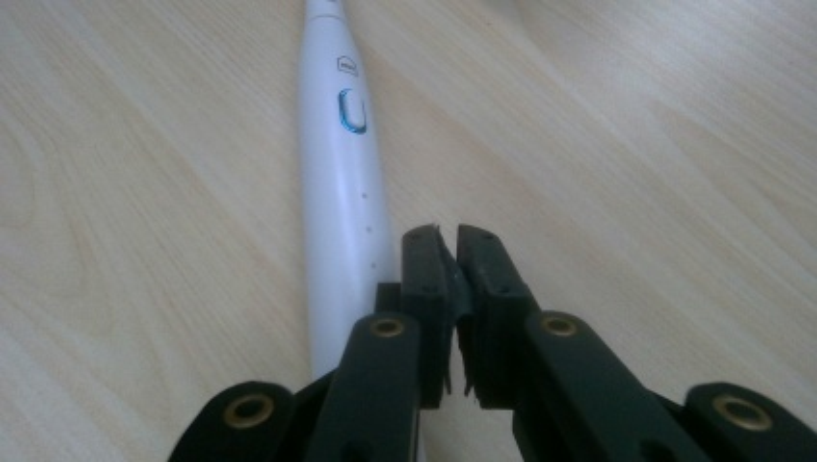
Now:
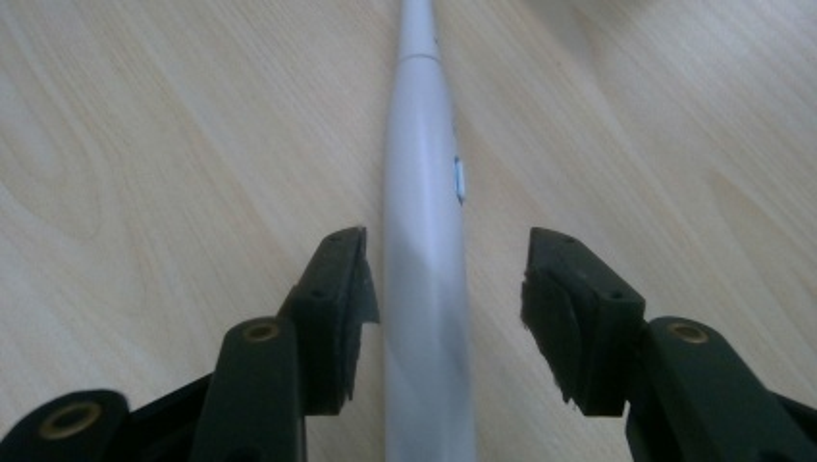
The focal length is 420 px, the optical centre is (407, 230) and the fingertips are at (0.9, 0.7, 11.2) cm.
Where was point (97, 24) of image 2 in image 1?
[32, 30]
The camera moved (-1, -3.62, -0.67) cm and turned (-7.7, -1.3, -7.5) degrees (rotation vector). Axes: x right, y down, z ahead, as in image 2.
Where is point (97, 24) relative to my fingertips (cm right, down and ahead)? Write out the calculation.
Match in image 1: (32, 30)
Lens distortion: small
With the camera's turn undone = (32, 30) rotated by (7.7, 1.3, 7.5) degrees = (52, -91)
Shift in y = -91 - 24 = -115 px
Pixels from centre = -91 - 230 = -321 px
Depth = (focal length * move down - pixels from centre * move ahead) / shift = (420 * (-3.62) - (-321) * (-0.67)) / (-115) = (-1520.4 - 215.07) / (-115) = -1735.47 / (-115) = 15.1 cm
Right of the camera: about -11.3 cm
Down from the camera: about -7.5 cm
From the fingertips = (right, down, depth) - fingertips = (-11.3, -7.5, 15.1) - (0.9, 0.7, 11.2) = (-12.2, -8.2, 3.9) cm
Between the fingers? no
